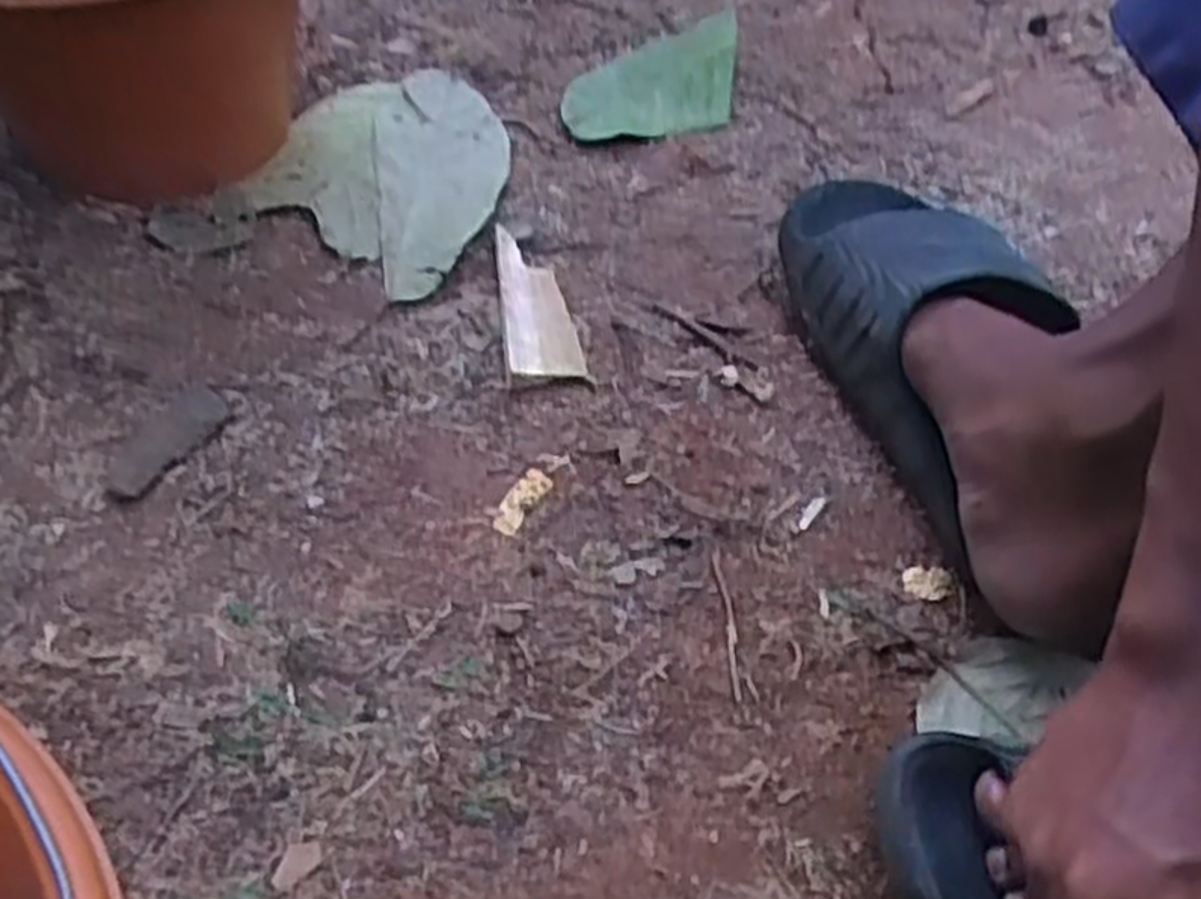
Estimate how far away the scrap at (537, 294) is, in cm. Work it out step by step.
Edge pixels: (499, 224), (513, 382)
Actual size ≈ 8.8 cm
Size in the image = √((513 - 499)² + (382 - 224)²) = 159 px
Focal length ≈ 1140 px
Depth = focal length × actual size / size in the image = 1140 × 8.8 / 159 = 63.1 cm
